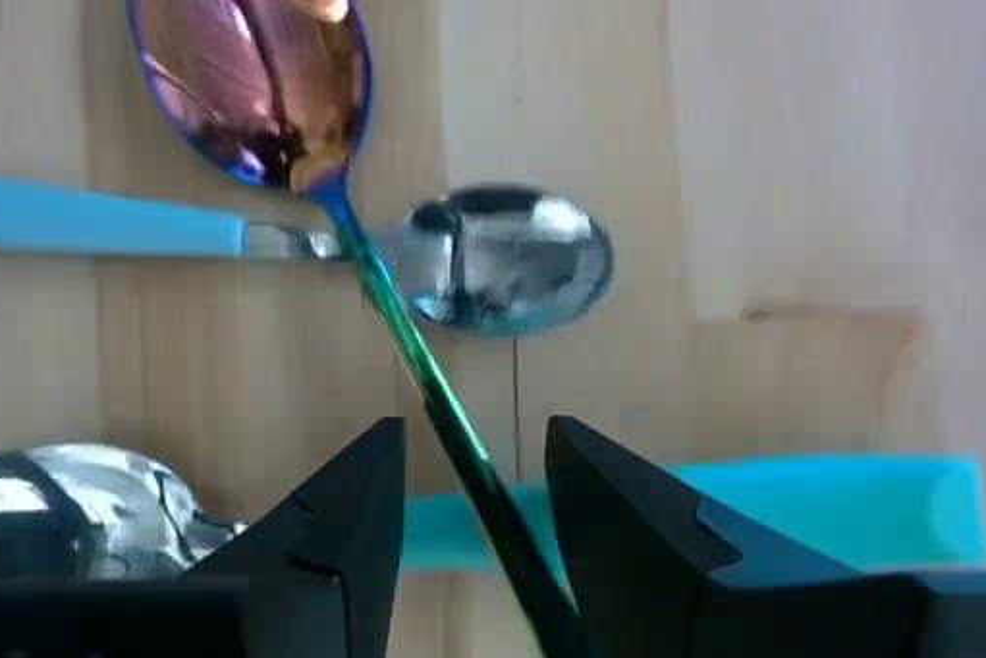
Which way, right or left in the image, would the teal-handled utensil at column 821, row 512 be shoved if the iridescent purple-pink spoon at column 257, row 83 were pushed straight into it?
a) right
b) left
a)
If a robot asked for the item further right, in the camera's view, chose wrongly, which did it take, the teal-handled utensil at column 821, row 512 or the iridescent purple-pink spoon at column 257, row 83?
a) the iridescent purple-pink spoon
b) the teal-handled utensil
a)
